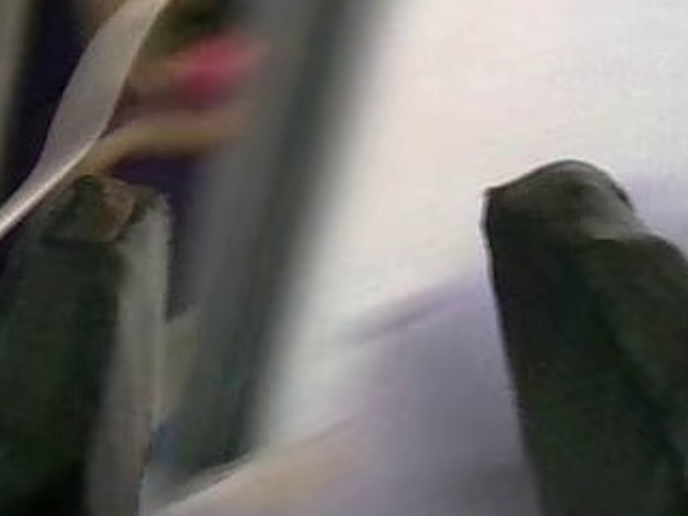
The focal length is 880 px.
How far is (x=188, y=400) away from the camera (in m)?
0.904

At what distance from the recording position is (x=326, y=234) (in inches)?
33.36

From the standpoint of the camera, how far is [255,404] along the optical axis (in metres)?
0.897

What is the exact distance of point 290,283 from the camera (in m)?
0.871

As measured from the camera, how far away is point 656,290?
2.84 inches

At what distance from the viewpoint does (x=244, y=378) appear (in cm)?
88.8

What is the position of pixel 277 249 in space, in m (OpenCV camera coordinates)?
(-0.067, -0.010, 0.860)

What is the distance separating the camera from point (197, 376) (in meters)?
0.898

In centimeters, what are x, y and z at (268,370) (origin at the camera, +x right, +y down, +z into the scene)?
(-7.7, 11.0, 88.9)

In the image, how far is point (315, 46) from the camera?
0.819 m

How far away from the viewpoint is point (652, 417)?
66 mm

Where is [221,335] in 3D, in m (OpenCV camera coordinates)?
(-0.125, 0.076, 0.882)
